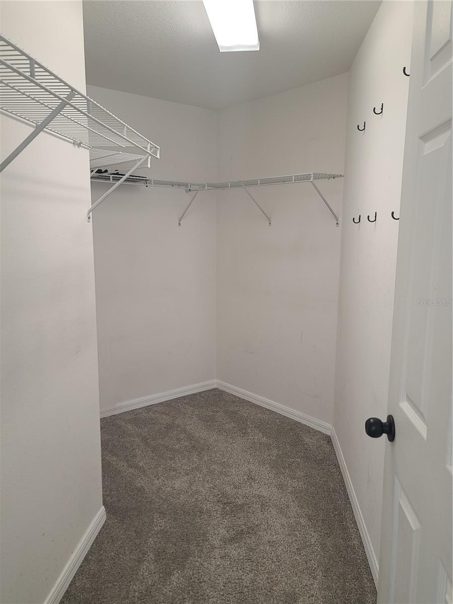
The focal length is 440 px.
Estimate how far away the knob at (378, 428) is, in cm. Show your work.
Opposite edges: (364, 428), (395, 428)
Real span ≈ 7.8 cm
Span in pixels = 395 − 364 = 31 px
Distance = focal length × real span ÷ span in pixels = 440 × 7.8 ÷ 31 = 110.7 cm
